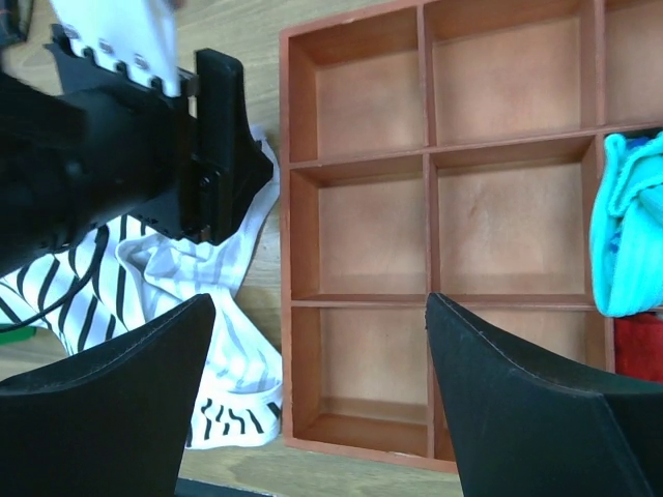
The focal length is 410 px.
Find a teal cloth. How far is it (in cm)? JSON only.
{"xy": [627, 216], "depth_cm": 17.2}
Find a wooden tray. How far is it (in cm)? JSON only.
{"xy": [445, 123], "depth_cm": 26.1}
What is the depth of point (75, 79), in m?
0.19
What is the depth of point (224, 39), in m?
0.33
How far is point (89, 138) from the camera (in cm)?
15.9
